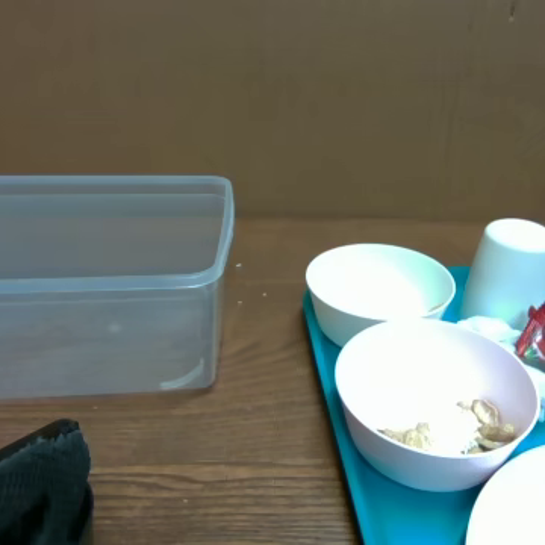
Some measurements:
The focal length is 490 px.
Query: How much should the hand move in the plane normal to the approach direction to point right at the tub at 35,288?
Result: 6.3 inches to the left, then 2.2 inches down
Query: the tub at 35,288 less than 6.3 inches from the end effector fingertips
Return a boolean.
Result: False
